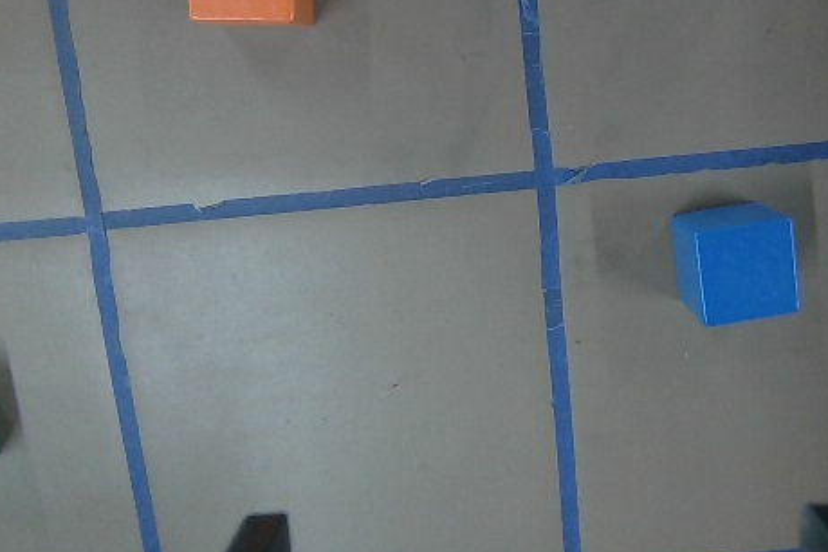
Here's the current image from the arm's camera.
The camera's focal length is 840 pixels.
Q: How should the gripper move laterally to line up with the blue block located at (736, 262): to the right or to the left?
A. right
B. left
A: A. right
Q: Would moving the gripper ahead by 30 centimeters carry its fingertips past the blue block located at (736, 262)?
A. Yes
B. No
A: A. Yes
